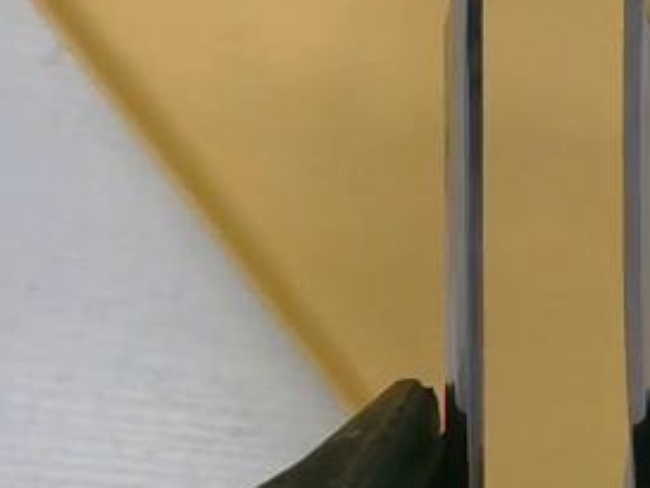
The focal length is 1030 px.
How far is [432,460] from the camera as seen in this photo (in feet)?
0.417

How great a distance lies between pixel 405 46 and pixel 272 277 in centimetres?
7.6

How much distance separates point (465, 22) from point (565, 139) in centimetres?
4.4

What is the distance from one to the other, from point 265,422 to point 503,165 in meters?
0.103

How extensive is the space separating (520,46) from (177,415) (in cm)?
14.5

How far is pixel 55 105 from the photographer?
12.07 inches

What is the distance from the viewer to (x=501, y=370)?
1.006 feet

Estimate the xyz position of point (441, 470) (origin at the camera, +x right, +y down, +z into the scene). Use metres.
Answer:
(0.015, 0.030, 0.135)

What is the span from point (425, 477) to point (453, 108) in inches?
7.44

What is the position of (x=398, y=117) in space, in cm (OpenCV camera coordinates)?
(2.2, -3.6, 30.0)

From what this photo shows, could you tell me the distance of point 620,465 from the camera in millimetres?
308

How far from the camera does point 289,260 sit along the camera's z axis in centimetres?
30.7

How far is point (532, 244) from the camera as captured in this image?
302mm

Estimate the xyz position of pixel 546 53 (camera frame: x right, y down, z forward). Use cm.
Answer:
(6.4, -5.5, 29.4)

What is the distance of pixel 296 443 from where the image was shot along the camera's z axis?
0.314 m

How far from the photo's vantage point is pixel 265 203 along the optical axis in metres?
0.305

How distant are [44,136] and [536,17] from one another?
0.140 metres

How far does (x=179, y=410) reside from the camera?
0.315 m
